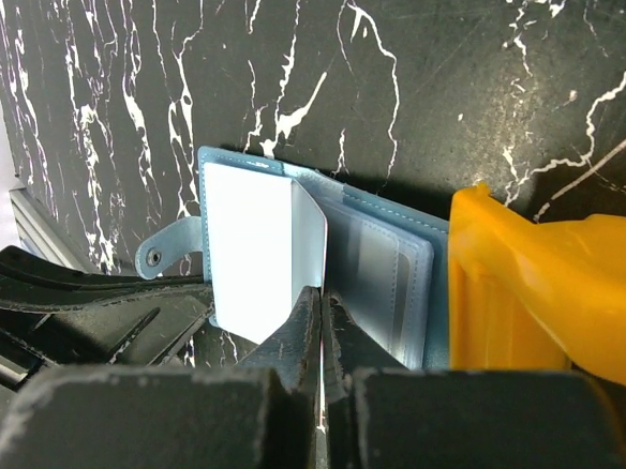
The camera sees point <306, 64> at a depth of 16.1cm.
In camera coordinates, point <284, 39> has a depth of 16.5cm.
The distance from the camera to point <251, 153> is 19.8cm.
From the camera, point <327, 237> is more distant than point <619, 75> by 6.8cm.
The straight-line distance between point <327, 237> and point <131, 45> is 17.9cm.
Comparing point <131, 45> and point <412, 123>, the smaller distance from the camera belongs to point <412, 123>.
